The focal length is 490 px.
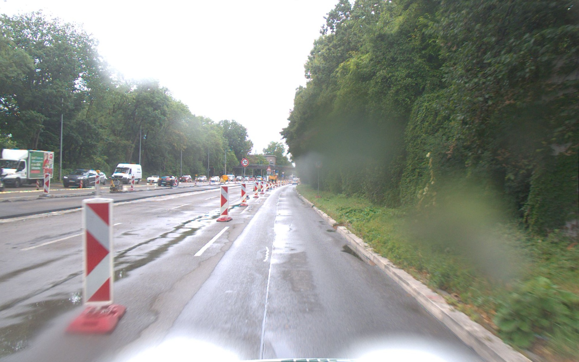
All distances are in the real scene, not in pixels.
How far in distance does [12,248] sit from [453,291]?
8528mm

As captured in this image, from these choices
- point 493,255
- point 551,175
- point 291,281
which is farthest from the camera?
point 551,175

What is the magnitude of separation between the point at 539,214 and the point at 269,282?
817 cm

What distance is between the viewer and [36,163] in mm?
40170

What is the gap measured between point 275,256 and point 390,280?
289 centimetres

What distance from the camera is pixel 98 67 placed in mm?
51948

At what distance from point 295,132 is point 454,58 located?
147 ft

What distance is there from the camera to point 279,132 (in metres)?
62.3

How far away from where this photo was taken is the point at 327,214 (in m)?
20.1

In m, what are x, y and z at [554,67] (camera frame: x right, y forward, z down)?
(6.53, 12.20, -2.64)

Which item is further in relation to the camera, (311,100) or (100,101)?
(100,101)

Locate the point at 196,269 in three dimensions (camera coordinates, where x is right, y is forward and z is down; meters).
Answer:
(-1.62, 8.06, 1.45)

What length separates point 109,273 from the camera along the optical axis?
203 inches

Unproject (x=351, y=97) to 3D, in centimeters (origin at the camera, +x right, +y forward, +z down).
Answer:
(278, 2374, -374)

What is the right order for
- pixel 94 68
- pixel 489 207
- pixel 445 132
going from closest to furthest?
pixel 489 207, pixel 445 132, pixel 94 68

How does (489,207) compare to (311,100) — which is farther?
(311,100)

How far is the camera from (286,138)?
6363 cm

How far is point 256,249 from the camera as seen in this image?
10658 millimetres

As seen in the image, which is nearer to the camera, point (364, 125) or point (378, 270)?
point (378, 270)

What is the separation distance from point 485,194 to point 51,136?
1953 inches

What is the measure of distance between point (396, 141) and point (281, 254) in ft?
38.8

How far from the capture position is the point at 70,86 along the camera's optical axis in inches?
2127

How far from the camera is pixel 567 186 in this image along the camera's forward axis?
12.0 m
